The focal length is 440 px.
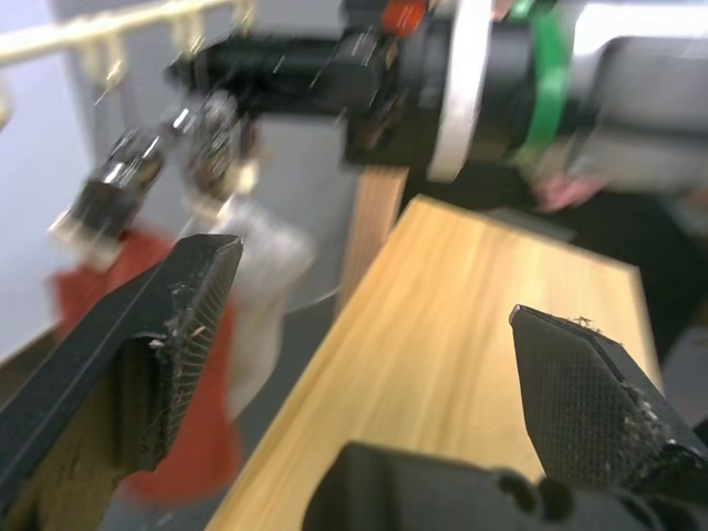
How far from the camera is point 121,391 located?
0.061m

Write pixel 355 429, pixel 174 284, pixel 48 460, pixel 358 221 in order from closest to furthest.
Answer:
pixel 48 460
pixel 174 284
pixel 355 429
pixel 358 221

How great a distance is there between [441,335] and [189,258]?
13.05 inches

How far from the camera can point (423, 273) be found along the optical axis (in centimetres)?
45.8

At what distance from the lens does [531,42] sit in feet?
0.498

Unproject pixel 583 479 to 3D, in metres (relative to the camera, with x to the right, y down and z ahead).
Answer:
(0.040, 0.037, 0.075)

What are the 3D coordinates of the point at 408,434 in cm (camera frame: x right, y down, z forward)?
(4.0, 12.3, 31.5)

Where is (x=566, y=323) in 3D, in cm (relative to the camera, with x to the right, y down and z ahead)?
(4.4, 1.2, 9.0)

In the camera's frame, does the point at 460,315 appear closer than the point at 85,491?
No

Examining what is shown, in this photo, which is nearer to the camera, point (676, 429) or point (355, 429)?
point (676, 429)

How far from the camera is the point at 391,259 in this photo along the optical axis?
1.593ft

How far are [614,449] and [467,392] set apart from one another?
0.921 feet

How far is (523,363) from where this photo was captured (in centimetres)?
10.0

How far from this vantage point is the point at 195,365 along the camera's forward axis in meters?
0.072

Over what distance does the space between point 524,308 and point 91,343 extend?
0.293 feet

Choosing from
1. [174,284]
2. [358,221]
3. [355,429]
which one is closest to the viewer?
[174,284]

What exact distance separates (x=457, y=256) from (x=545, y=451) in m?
0.400

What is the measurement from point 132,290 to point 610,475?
83mm

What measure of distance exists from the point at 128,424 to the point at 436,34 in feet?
0.486

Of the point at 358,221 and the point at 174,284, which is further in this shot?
the point at 358,221

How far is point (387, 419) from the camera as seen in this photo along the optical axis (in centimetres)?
32.5

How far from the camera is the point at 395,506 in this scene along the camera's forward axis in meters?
0.049

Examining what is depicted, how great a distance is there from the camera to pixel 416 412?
32.8cm
